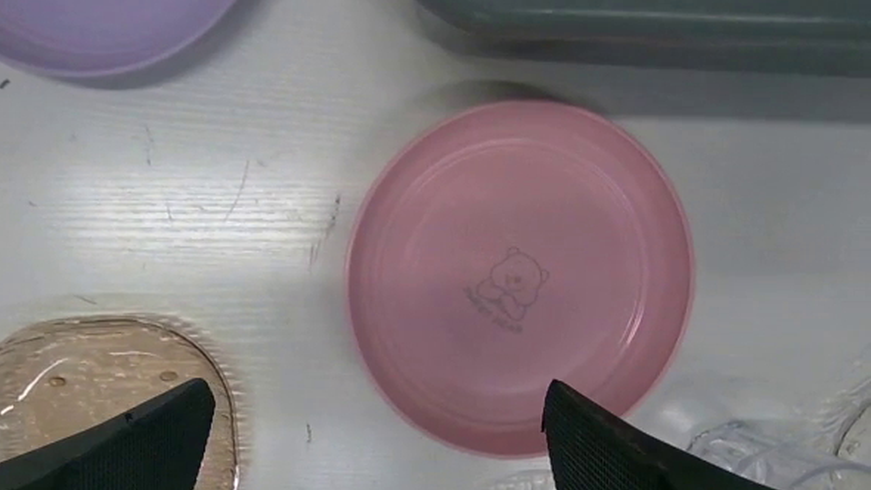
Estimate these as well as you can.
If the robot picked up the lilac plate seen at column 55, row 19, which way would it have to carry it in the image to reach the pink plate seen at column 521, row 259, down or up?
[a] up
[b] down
b
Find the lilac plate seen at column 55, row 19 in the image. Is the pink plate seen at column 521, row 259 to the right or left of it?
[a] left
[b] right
b
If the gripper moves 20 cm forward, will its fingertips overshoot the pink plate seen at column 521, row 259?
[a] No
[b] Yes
b
